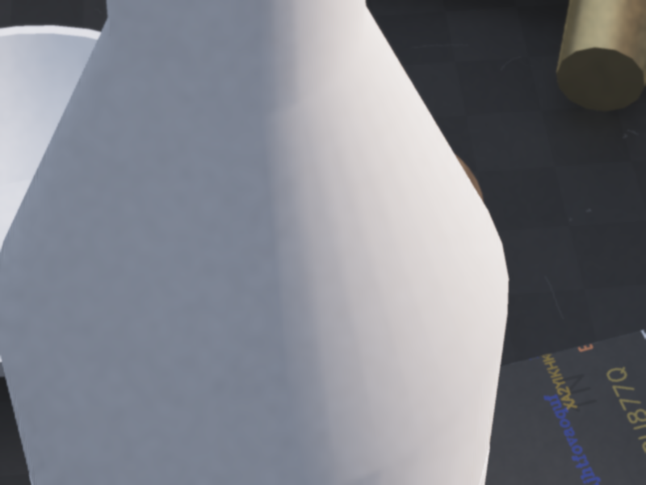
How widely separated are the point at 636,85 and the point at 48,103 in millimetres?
177

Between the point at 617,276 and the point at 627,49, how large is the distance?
7.2 cm

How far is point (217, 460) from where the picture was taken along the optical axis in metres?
0.226

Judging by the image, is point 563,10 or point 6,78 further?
point 563,10

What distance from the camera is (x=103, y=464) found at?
23.2cm

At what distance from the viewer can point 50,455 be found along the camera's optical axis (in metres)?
0.244

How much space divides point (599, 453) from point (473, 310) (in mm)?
192

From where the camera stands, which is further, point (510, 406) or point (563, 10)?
point (563, 10)

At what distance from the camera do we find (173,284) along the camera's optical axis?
0.216 meters

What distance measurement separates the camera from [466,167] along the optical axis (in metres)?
0.479

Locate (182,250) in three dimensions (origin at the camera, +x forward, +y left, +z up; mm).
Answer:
(213, 18, -1)

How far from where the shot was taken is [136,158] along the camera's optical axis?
0.211 meters

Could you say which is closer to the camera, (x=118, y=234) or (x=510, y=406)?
(x=118, y=234)

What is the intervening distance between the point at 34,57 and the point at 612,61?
172mm

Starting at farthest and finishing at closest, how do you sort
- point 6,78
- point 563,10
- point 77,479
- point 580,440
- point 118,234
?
point 563,10
point 6,78
point 580,440
point 77,479
point 118,234

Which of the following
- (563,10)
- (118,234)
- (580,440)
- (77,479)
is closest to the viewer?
(118,234)

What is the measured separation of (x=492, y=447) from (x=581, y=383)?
30 mm

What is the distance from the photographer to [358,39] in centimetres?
20.9

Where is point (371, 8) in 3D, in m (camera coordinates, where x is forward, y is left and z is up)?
(0.562, -0.016, 0.077)

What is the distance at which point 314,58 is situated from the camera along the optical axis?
0.201m

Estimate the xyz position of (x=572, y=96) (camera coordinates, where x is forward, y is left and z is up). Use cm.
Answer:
(53.0, -7.7, 4.5)

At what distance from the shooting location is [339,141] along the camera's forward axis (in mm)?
210

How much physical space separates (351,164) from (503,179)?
0.306m
